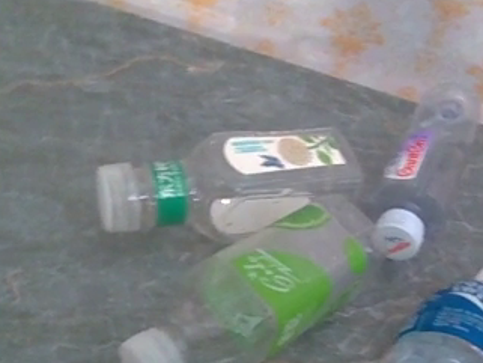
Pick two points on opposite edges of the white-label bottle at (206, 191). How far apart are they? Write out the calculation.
Actual size ≈ 16.3 cm
Edges: (101, 222), (351, 150)
Size in pixels = sqrt((351 - 101)^2 + (222 - 150)^2) = 260 px
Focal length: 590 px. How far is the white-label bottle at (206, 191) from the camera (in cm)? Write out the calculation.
Distance = focal length * actual size / size in pixels = 590 * 16.3 / 260 = 37.0 cm
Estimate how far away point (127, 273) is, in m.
0.354
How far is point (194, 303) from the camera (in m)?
0.297
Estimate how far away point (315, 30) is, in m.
0.537
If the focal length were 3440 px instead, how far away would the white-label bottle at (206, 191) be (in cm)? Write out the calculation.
Distance = focal length * actual size / size in pixels = 3440 * 16.3 / 260 = 215.7 cm
